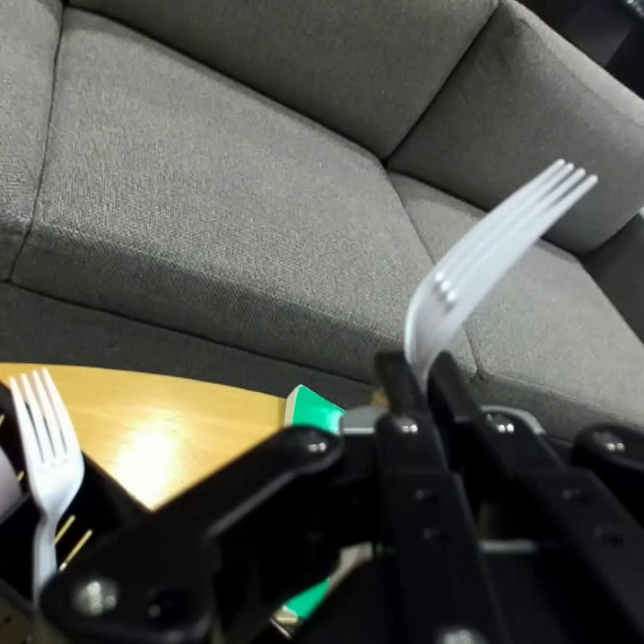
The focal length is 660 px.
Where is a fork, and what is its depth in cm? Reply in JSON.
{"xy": [54, 458], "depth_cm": 25.8}
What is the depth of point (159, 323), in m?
0.813
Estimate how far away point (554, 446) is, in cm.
12.8
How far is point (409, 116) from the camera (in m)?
1.282
